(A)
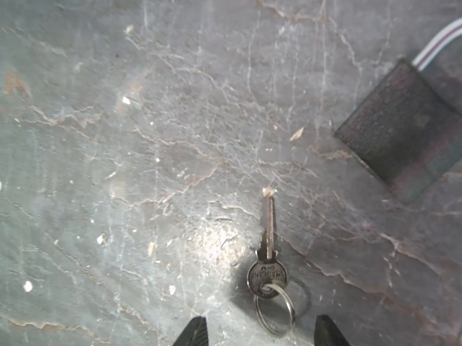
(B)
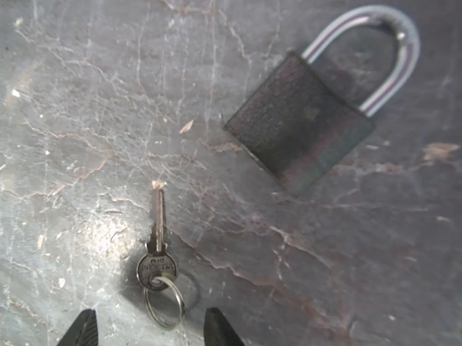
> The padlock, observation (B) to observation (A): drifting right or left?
right
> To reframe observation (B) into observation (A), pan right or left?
left
